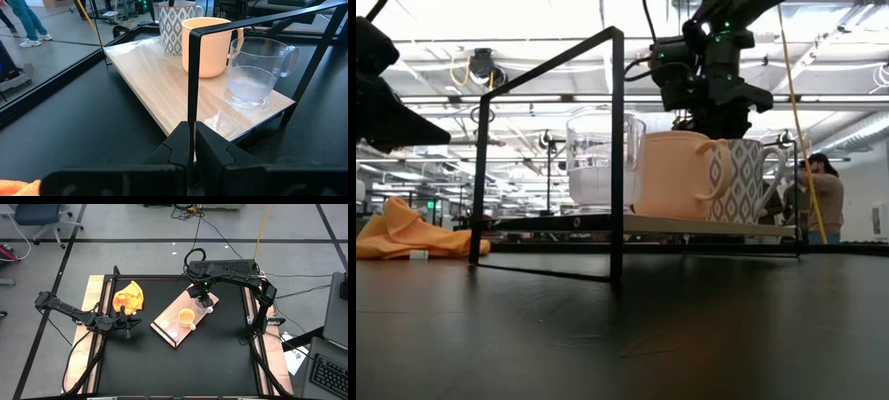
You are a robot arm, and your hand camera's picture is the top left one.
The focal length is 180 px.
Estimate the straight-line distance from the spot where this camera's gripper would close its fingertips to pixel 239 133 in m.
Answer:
0.147

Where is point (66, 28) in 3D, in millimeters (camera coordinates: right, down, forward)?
(-2537, -1660, 4066)

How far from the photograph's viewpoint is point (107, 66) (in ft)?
1.644

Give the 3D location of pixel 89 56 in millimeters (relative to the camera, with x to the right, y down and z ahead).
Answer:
(-253, -128, 516)

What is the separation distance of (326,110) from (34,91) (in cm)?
58.2

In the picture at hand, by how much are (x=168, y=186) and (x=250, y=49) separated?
10.51 inches

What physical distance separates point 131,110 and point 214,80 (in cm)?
16.8

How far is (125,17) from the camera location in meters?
4.815

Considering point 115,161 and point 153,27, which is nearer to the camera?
point 115,161

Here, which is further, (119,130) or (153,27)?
(153,27)

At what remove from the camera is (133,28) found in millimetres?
717

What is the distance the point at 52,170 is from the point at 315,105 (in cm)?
46.1

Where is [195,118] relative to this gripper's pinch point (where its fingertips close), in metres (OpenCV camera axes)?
(0.007, -0.003, 0.042)

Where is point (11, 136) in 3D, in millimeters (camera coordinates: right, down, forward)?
(-281, 63, 299)

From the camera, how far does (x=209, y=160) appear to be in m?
0.073

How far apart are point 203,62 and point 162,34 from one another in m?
0.152

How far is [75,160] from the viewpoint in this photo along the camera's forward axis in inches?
10.11

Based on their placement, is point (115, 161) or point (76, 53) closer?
point (115, 161)

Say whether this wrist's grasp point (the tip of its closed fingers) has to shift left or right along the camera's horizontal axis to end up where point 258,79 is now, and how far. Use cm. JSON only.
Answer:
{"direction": "right", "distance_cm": 10.0}

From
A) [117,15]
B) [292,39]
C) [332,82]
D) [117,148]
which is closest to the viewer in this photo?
[117,148]

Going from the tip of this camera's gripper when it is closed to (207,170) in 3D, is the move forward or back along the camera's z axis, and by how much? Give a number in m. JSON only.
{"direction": "back", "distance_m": 0.032}

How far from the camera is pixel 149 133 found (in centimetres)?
29.4

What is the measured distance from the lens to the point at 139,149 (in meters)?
0.268

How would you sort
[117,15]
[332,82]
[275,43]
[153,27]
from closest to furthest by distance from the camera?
[275,43] < [332,82] < [153,27] < [117,15]

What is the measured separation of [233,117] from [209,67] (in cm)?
10.1

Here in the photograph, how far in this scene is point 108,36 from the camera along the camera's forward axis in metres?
3.551

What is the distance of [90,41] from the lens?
10.814 ft
